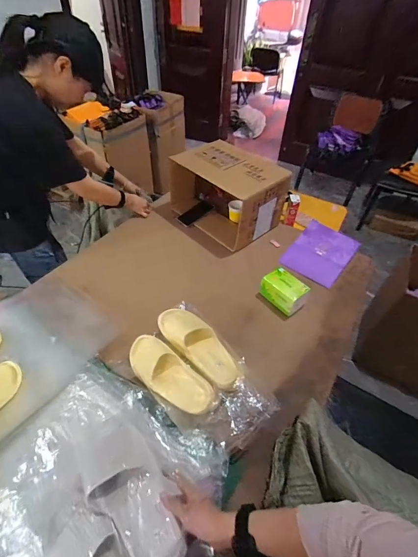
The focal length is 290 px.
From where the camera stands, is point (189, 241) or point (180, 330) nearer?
point (180, 330)

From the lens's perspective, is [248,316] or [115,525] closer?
[115,525]

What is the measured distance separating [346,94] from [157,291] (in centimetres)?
172.8

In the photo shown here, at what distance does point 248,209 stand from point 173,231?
28.6 centimetres

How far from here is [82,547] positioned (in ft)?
1.500

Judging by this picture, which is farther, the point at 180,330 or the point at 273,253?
the point at 273,253

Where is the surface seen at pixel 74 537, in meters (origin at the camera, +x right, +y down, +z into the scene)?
(-0.221, 0.426, 0.472)

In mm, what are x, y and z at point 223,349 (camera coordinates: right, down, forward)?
(36, 175, 711)

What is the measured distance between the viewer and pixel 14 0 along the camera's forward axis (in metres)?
1.651

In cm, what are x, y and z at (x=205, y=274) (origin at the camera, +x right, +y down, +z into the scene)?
(-1.3, -1.3, 101.5)

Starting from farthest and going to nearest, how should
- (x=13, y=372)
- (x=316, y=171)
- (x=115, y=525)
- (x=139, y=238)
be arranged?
(x=316, y=171), (x=139, y=238), (x=13, y=372), (x=115, y=525)

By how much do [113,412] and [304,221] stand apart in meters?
1.002

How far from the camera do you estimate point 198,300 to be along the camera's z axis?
1.039 metres

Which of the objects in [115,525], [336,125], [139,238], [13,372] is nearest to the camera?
[115,525]

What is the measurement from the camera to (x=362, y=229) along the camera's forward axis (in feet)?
5.999

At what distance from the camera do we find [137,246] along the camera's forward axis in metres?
1.067

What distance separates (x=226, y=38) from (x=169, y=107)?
87.6 centimetres

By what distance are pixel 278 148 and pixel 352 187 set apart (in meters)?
0.750

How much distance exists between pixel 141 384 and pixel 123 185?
0.823m

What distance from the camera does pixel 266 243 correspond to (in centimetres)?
109.6

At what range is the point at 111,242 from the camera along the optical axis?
105.9cm

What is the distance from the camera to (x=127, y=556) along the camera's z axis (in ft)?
1.504

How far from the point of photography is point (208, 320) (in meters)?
1.029
